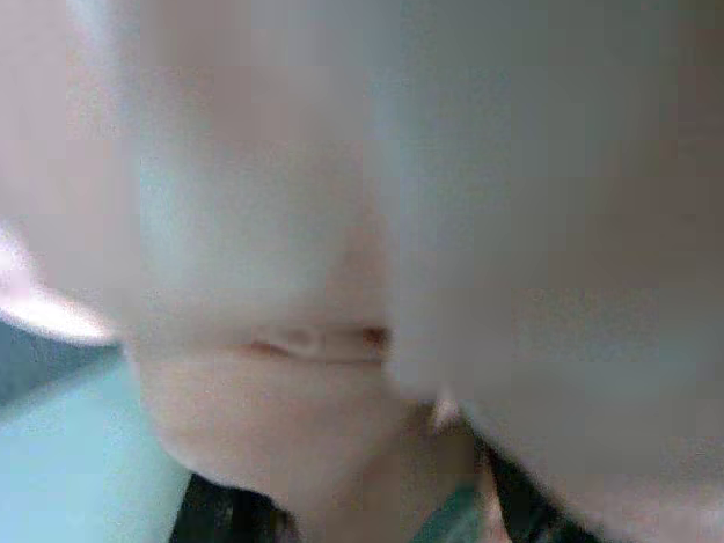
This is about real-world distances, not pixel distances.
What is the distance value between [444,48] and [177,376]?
0.168ft

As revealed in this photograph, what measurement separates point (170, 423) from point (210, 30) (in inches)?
1.93

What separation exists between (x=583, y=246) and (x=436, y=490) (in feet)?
0.13

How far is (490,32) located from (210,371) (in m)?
0.05

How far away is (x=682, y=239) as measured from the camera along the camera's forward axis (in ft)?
0.18

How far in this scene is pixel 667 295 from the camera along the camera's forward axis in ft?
0.18

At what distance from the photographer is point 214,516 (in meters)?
0.06

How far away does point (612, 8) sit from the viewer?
0.163ft

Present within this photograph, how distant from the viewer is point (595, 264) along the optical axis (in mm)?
55

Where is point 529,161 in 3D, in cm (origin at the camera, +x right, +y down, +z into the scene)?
(1.9, -1.2, 5.2)

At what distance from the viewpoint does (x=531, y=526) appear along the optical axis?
64 mm

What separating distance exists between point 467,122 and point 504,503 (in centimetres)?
5.3

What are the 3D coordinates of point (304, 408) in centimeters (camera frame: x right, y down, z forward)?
(-0.8, 1.8, 6.1)

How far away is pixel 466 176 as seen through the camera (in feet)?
0.17

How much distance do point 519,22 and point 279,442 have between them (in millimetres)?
57

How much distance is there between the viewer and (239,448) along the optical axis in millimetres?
61

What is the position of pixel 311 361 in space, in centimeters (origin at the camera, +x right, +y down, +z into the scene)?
(-0.7, 1.2, 6.1)

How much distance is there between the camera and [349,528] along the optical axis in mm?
64
